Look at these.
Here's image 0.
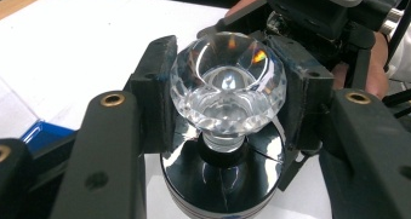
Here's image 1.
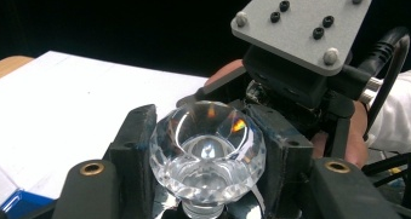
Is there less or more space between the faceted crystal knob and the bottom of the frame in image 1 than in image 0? less
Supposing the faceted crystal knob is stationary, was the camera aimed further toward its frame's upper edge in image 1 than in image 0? yes
